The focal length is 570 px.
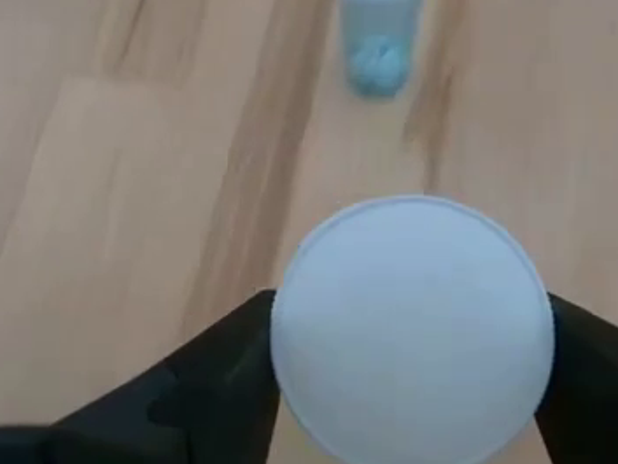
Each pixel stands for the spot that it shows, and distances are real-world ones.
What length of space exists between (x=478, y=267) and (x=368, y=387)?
26 mm

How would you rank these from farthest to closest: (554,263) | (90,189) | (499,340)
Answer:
(90,189) > (554,263) > (499,340)

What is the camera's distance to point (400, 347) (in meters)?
0.089

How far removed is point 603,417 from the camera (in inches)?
2.90

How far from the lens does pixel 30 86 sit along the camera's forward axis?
0.211 metres

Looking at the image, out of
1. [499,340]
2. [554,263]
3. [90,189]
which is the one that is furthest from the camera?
[90,189]

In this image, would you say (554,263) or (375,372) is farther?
(554,263)

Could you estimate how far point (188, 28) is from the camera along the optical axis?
21.0 cm

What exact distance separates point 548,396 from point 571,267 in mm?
101

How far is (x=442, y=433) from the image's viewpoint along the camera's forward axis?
0.087 m

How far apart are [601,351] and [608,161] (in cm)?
13.1

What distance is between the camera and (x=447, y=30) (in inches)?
7.86

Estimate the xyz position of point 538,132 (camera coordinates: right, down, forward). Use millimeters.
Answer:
(79, -34, 188)

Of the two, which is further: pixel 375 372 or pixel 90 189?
pixel 90 189

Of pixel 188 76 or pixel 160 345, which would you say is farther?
pixel 188 76

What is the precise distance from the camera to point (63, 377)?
186mm

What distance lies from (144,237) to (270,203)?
4.4 cm

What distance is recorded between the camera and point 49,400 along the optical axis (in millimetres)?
184

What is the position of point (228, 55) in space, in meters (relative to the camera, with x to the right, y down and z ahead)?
(-0.029, -0.065, 0.206)

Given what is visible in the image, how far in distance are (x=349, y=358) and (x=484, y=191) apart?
0.113m

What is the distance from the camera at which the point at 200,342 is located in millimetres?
82

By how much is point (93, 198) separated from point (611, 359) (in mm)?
172

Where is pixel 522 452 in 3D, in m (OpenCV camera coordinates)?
(0.064, 0.066, 0.167)
